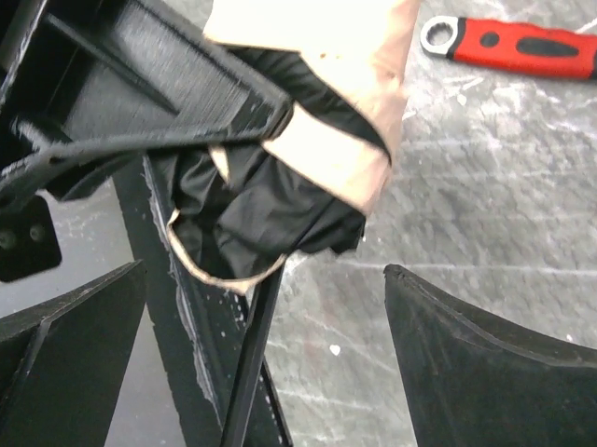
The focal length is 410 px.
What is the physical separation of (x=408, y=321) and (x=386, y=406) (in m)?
0.268

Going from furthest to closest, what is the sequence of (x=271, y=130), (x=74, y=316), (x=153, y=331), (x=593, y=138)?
(x=153, y=331)
(x=593, y=138)
(x=271, y=130)
(x=74, y=316)

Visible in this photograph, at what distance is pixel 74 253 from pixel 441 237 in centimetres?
44.3

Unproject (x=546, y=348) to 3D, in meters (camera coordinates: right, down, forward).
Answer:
(0.045, 0.023, 0.075)

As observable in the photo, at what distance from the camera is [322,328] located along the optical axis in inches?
15.00

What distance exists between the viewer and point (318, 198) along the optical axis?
0.379ft

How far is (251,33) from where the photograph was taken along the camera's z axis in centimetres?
12.0

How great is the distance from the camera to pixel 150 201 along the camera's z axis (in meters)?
0.462

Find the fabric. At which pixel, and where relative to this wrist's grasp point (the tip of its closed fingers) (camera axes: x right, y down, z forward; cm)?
(324, 112), offset (2.0, -5.0, -3.3)

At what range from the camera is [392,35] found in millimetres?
115

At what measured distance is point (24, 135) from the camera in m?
0.137

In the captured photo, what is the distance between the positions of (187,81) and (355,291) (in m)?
0.280

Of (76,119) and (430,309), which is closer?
(430,309)

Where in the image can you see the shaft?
(254, 372)

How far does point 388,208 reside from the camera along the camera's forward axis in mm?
363

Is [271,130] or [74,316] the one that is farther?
[271,130]

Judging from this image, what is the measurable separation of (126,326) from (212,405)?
33.0cm

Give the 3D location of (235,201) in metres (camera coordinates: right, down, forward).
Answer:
(-0.018, -0.006, 0.117)

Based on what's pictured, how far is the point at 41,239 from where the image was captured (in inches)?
7.80
